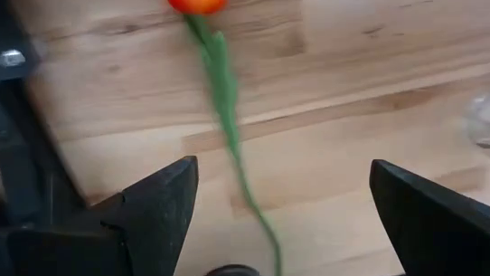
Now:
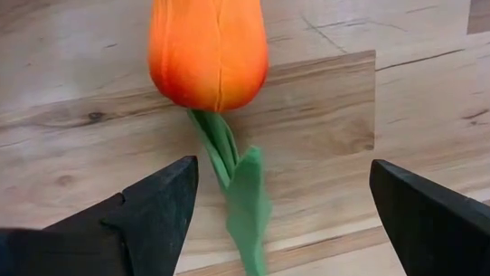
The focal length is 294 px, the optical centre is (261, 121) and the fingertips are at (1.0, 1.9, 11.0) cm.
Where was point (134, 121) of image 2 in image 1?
[154, 30]
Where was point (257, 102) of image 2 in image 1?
[225, 19]
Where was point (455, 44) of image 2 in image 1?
out of view
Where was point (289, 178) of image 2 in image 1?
[251, 72]
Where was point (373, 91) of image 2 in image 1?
[299, 13]
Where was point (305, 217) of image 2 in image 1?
[262, 100]
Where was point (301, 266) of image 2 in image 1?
[262, 137]
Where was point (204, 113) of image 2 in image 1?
[193, 20]
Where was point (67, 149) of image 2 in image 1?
[114, 49]
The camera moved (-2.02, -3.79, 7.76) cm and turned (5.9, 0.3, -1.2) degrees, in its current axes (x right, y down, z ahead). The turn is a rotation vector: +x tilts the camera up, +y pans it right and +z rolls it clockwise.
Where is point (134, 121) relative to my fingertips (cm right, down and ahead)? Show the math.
Match in image 1: (154, 30)
Lens distortion: small
With the camera's turn undone = (154, 30) rotated by (-5.9, -0.3, 1.2) degrees = (157, 60)
Disparity in y = 60 - 121 = -61 px
Pixels from centre = 60 - 121 = -61 px
Depth = (focal length * move down - pixels from centre * move ahead) / disparity = (294 * (-3.79) - (-61) * 7.76) / (-61) = (-1114.26 - (-473.36)) / (-61) = -640.9 / (-61) = 10.5 cm
Right of the camera = (x - centre x) * depth / focal length = (134 - 261) * 10.5 / 294 = -4.5 cm
Down from the camera = (y - centre y) * depth / focal length = (121 - 121) * 10.5 / 294 = 0.0 cm
Offset = (right, down, depth) - fingertips = (-4.5, 0.0, 10.5) - (1.0, 1.9, 11.0) = (-5.5, -1.9, -0.5) cm
Between the fingers? no
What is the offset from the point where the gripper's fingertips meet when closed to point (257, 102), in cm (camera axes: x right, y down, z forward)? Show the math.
Match in image 1: (225, 19)
Lens distortion: small
With the camera's turn undone = (225, 19) rotated by (-5.9, -0.3, 1.2) degrees = (226, 51)
Disparity in y = 51 - 102 = -51 px
Pixels from centre = 51 - 121 = -70 px
Depth = (focal length * move down - pixels from centre * move ahead) / disparity = (294 * (-3.79) - (-70) * 7.76) / (-51) = (-1114.26 - (-543.2)) / (-51) = -571.06 / (-51) = 11.2 cm
Right of the camera = (x - centre x) * depth / focal length = (257 - 261) * 11.2 / 294 = -0.2 cm
Down from the camera = (y - centre y) * depth / focal length = (102 - 121) * 11.2 / 294 = -0.7 cm
Offset = (right, down, depth) - fingertips = (-0.2, -0.7, 11.2) - (1.0, 1.9, 11.0) = (-1.2, -2.6, 0.2) cm
Between the fingers? no
